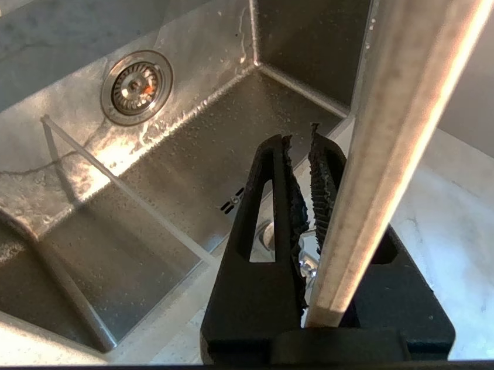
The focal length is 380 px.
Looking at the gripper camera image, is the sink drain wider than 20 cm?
Nope.

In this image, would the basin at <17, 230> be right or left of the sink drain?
Left.

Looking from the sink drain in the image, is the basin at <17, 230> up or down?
Down.

